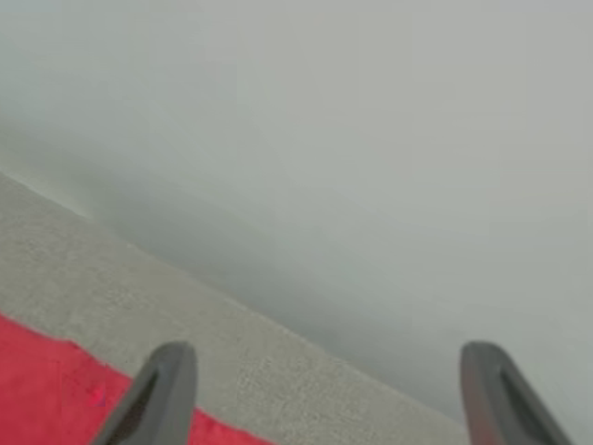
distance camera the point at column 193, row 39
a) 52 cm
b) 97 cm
a

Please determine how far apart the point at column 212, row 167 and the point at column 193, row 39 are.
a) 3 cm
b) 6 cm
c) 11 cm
c

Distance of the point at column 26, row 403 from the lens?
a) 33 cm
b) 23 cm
a

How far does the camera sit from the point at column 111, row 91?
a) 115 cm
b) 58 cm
b

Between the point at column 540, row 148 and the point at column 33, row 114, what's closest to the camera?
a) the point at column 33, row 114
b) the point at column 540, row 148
b

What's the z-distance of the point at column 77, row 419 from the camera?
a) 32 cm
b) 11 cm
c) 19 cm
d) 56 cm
a

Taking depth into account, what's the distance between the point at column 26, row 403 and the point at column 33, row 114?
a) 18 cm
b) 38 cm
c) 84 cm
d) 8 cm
b

